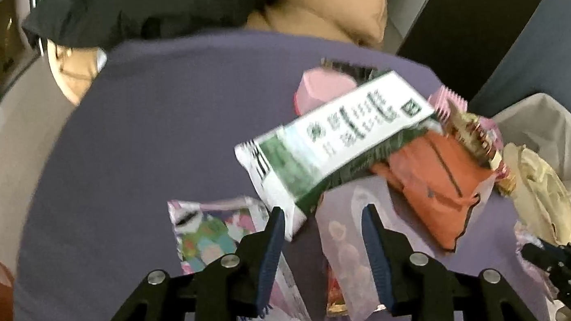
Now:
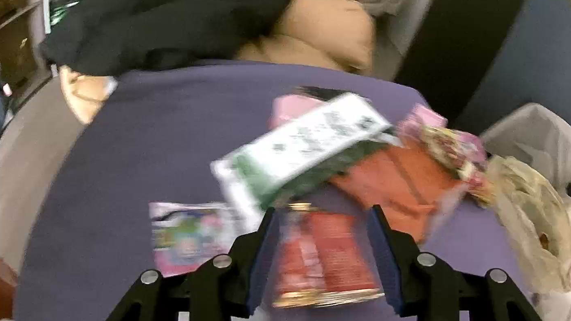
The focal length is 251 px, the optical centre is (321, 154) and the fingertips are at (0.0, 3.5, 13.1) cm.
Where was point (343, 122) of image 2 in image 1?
[386, 106]
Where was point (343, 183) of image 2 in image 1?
[386, 173]
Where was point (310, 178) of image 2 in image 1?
[353, 168]
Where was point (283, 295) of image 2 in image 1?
[334, 302]
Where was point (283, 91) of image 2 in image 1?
[307, 67]
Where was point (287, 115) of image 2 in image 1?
[318, 94]
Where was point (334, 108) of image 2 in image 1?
[374, 89]
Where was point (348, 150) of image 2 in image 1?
[393, 137]
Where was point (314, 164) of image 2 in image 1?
[359, 153]
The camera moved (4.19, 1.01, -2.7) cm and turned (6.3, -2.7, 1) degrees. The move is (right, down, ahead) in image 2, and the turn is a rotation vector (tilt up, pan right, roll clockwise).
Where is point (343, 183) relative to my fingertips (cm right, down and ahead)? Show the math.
Match in image 1: (386, 173)
Lens distortion: small
With the camera's turn undone = (386, 173) rotated by (-6.3, 2.7, -1) degrees = (400, 200)
Parallax in x = 400 - 343 = 57 px
Pixels from centre = 400 - 321 = 79 px
Depth = (focal length · move right - pixels from centre · move ahead) / parallax = (251 · 4.19 - 79 · (-2.7)) / 57 = (1051.69 - (-213.3)) / 57 = 1264.99 / 57 = 22.2 cm
Right of the camera = (x - centre x) · depth / focal length = (343 - 321) · 22.2 / 251 = 1.9 cm
Down from the camera = (y - centre y) · depth / focal length = (183 - 154) · 22.2 / 251 = 2.6 cm
Offset = (right, down, depth) - fingertips = (1.9, 2.6, 22.2) - (0.0, 3.5, 13.1) = (1.9, -0.9, 9.1) cm
Would the fingertips close on that exact spot? no
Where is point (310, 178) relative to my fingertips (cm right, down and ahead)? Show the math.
Match in image 1: (353, 168)
Lens distortion: small
With the camera's turn undone = (353, 168) rotated by (-6.3, 2.7, -1) degrees = (366, 195)
Parallax in x = 366 - 310 = 56 px
Pixels from centre = 366 - 321 = 45 px
Depth = (focal length · move right - pixels from centre · move ahead) / parallax = (251 · 4.19 - 45 · (-2.7)) / 56 = (1051.69 - (-121.5)) / 56 = 1173.19 / 56 = 20.9 cm
Right of the camera = (x - centre x) · depth / focal length = (310 - 321) · 20.9 / 251 = -0.9 cm
Down from the camera = (y - centre y) · depth / focal length = (178 - 154) · 20.9 / 251 = 2.0 cm
Offset = (right, down, depth) - fingertips = (-0.9, 2.0, 20.9) - (0.0, 3.5, 13.1) = (-0.9, -1.5, 7.8) cm
Would the fingertips close on that exact spot? no
